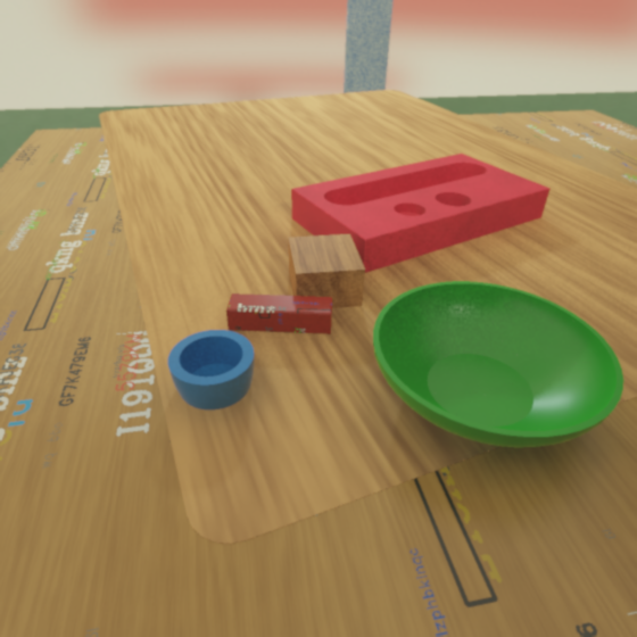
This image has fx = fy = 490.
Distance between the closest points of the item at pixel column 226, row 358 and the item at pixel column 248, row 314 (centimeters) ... 2.2
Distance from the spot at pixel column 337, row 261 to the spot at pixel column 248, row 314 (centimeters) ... 6.0
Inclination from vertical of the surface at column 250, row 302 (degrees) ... 90
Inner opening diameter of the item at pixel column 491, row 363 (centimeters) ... 9.9
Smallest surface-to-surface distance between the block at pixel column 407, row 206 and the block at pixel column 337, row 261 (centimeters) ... 0.4
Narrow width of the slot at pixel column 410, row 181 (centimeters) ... 3.1
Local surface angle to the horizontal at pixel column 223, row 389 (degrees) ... 87
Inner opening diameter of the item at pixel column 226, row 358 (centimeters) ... 2.9
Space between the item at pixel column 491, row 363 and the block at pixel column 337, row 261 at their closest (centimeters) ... 3.3
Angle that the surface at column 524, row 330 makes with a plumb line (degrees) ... 48
